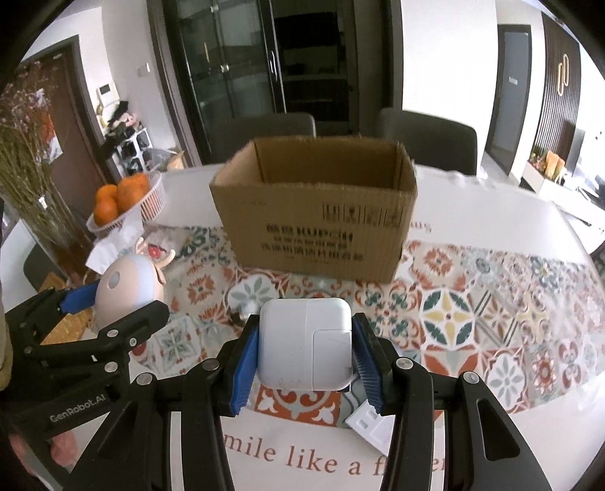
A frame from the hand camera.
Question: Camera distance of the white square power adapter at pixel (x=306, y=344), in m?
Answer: Approximately 0.097 metres

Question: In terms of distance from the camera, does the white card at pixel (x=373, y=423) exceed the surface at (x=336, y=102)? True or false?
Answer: False

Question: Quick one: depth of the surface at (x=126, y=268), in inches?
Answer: Approximately 4.9 inches

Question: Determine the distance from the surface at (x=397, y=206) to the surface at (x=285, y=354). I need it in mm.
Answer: Approximately 179 millimetres

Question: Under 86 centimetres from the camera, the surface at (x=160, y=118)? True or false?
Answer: False

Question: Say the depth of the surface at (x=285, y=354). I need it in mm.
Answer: Approximately 96 millimetres

